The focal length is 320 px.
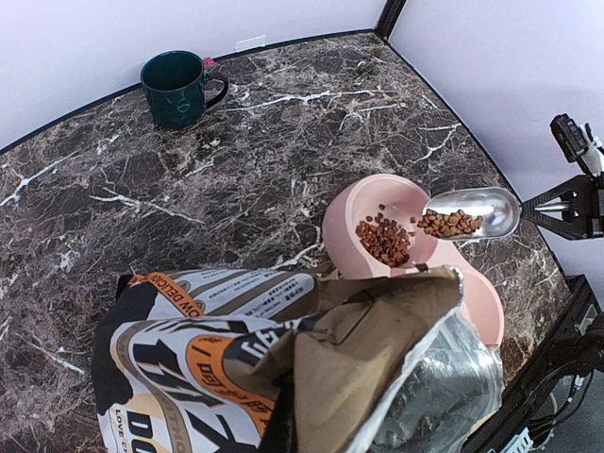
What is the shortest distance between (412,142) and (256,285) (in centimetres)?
42.0

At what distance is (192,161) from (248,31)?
29.7 centimetres

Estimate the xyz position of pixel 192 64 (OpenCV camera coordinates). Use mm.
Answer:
(-145, -232, 406)

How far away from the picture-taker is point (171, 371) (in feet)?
0.384

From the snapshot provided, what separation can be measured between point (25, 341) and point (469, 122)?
2.849 feet

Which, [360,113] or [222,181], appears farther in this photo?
[360,113]

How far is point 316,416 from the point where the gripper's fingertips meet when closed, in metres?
0.038

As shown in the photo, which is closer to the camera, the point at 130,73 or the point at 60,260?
the point at 60,260

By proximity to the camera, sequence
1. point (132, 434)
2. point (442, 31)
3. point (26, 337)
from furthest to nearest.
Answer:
point (442, 31) > point (26, 337) > point (132, 434)

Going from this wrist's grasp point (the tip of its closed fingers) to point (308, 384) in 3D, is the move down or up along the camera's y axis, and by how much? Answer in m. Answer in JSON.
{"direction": "up", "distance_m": 0.020}

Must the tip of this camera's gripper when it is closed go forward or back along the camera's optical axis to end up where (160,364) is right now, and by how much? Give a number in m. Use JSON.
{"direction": "forward", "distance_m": 0.027}

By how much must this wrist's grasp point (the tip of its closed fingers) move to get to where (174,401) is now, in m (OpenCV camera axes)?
(-0.059, 0.028, 0.039)

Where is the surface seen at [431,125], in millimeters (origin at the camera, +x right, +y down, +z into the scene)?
(254, -189, 541)

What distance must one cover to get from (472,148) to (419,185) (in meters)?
0.177

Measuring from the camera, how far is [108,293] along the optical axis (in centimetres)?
34.0

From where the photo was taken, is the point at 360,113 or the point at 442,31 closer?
the point at 360,113

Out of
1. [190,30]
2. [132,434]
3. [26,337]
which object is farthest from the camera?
[190,30]

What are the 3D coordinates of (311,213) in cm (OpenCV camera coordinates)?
(2.4, -1.8, 42.6)

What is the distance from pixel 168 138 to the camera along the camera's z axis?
0.435m

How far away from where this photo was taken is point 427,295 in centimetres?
8.5

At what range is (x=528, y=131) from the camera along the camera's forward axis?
1.618 feet

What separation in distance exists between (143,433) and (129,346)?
0.210ft

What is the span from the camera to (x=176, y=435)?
0.134 m

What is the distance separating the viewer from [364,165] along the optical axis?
0.473 meters

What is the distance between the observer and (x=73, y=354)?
0.993 feet

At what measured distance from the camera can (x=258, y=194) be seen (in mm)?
423

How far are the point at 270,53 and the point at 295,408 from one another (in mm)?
606
